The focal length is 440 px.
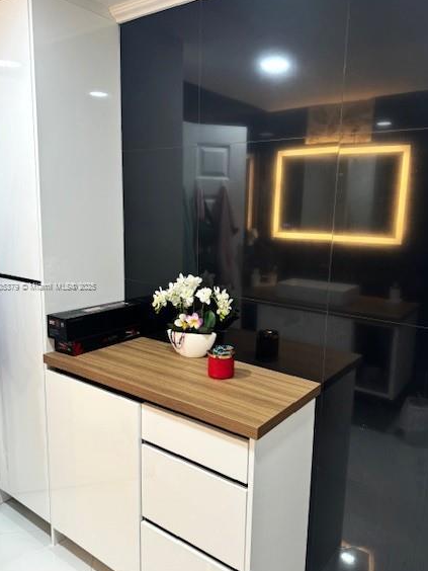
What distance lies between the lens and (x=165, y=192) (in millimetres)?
2083

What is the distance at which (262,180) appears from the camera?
174 cm

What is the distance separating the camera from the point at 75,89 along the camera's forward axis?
195 centimetres

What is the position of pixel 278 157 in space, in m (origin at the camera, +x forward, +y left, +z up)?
(1.69, -0.25, 0.49)

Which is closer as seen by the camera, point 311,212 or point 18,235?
point 311,212

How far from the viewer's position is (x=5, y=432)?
2234mm

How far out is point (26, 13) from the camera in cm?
178

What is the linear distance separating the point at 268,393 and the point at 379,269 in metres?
0.57

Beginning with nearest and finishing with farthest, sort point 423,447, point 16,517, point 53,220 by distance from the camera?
point 423,447
point 53,220
point 16,517

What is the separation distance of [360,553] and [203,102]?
1.89 m

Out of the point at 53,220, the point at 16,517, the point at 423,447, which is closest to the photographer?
the point at 423,447

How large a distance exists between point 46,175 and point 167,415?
3.68 ft

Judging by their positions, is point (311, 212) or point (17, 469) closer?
point (311, 212)

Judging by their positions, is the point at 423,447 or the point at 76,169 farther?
the point at 76,169

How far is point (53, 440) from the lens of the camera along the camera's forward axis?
6.50 feet

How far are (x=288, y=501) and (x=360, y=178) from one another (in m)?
1.16

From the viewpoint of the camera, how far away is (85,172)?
2.04 m

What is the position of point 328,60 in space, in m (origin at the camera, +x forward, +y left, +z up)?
(1.52, -0.40, 0.78)

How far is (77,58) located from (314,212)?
4.11 feet

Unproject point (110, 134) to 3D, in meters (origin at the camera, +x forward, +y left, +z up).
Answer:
(2.15, 0.50, 0.73)

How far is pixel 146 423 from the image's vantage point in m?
1.59

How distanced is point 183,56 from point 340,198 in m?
0.98

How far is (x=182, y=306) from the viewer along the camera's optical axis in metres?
1.88
